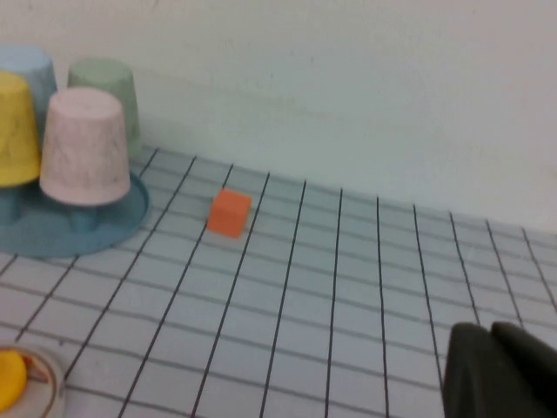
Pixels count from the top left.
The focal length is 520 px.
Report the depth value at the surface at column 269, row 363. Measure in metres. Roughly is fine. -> 0.41 m
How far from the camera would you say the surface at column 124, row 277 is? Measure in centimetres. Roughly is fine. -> 45 cm
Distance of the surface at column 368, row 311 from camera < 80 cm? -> yes
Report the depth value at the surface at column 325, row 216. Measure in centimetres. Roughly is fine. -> 59 cm
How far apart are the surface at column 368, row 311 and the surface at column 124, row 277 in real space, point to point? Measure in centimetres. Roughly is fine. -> 22 cm
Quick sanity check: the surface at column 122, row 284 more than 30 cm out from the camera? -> yes
